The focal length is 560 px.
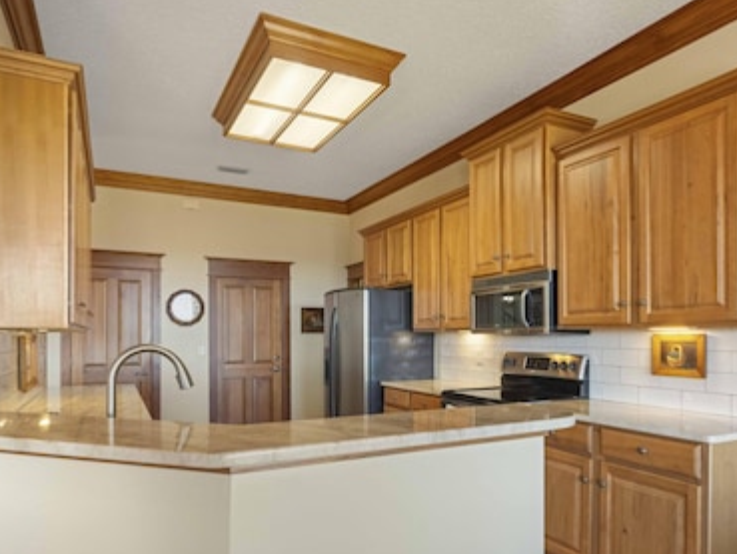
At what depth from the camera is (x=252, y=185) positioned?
19.5ft

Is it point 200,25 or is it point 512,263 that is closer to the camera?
point 200,25

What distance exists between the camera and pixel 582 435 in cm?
260

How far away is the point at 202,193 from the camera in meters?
5.91

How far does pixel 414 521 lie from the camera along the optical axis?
139cm

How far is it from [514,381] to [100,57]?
3.20 m

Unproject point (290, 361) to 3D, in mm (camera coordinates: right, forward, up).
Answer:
(-857, 6046, -943)

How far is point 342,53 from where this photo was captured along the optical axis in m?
3.10

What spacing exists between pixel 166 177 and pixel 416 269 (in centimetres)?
276

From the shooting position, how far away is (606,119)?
10.9 ft

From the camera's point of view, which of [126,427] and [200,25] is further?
[200,25]

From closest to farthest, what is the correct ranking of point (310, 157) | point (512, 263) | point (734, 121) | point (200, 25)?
point (734, 121)
point (200, 25)
point (512, 263)
point (310, 157)

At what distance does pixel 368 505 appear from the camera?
1.33 metres

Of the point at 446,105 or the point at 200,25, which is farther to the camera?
the point at 446,105

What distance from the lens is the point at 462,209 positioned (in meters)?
4.24

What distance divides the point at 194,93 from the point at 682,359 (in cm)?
326

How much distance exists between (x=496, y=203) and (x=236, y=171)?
9.18ft

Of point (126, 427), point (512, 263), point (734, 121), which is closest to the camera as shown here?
point (126, 427)

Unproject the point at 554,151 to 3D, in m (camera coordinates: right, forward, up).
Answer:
(1.05, 3.25, 0.70)

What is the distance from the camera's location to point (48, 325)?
2114mm

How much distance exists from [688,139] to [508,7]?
1040 millimetres

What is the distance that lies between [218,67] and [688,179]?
8.39 ft

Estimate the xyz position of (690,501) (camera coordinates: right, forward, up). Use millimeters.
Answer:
(1262, 2106, -882)
